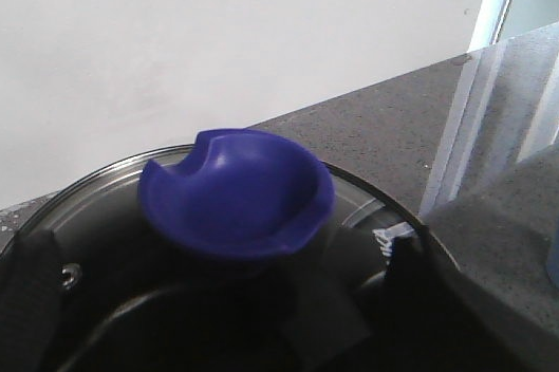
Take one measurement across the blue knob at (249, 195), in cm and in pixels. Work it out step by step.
Physical span ≈ 6.1 cm
Edges: (137, 195), (335, 195)
Apparent span = 335 − 137 = 198 px
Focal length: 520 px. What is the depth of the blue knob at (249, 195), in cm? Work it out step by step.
Depth = focal length × physical span / apparent span = 520 × 6.1 / 198 = 16.0 cm
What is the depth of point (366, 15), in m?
0.583
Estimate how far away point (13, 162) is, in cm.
42.2
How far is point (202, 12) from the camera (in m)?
0.462
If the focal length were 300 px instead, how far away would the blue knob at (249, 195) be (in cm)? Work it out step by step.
Depth = focal length × physical span / apparent span = 300 × 6.1 / 198 = 9.2 cm
